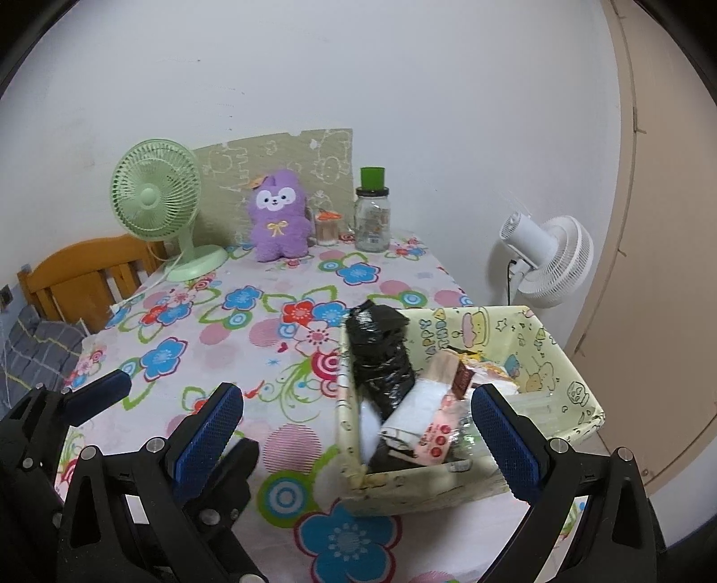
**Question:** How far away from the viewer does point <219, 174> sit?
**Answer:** 584 mm, roughly.

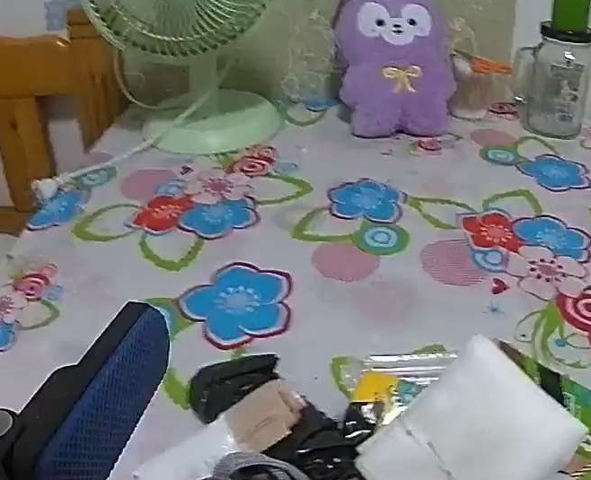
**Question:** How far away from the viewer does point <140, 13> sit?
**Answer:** 490 mm, roughly.

